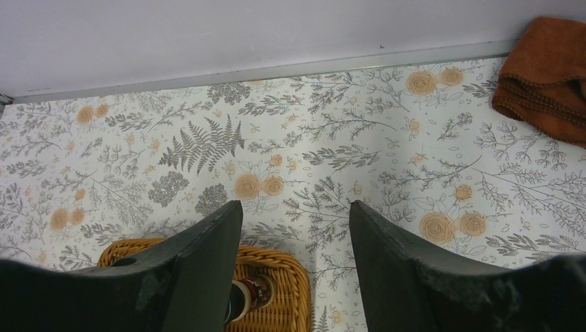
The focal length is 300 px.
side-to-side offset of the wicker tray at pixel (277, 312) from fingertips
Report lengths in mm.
From here, 23 millimeters to the left.
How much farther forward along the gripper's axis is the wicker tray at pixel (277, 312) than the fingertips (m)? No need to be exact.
About 0.02 meters.
